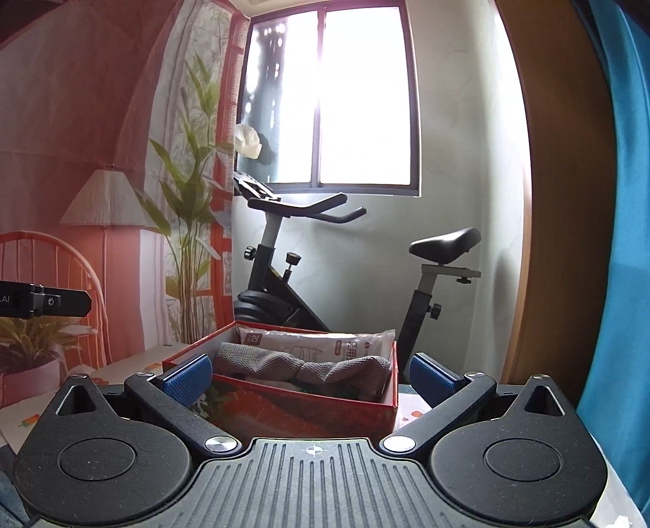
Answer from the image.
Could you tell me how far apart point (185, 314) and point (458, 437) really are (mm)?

Approx. 866 millimetres.

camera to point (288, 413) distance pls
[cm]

Approx. 32.2 centimetres.

